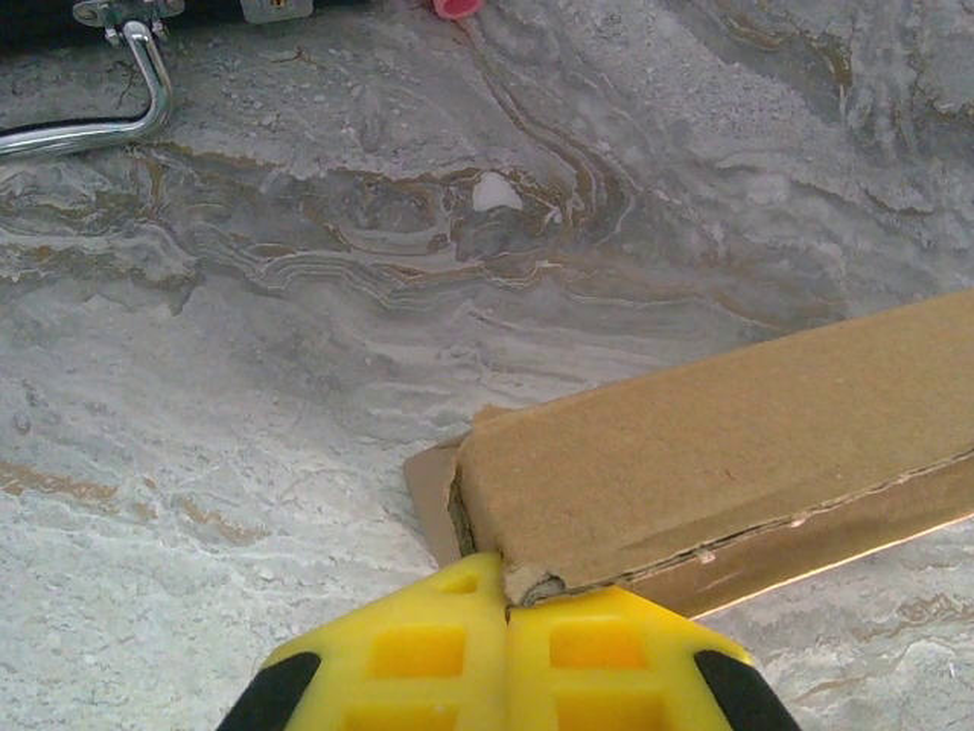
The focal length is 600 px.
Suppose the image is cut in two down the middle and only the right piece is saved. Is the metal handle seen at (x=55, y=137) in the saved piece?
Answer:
No.
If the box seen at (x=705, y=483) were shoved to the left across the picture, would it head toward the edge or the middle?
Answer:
The middle.
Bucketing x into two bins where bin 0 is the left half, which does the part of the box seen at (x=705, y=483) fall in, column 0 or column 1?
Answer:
Column 1.
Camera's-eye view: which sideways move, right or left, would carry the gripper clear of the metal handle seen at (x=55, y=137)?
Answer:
Right.
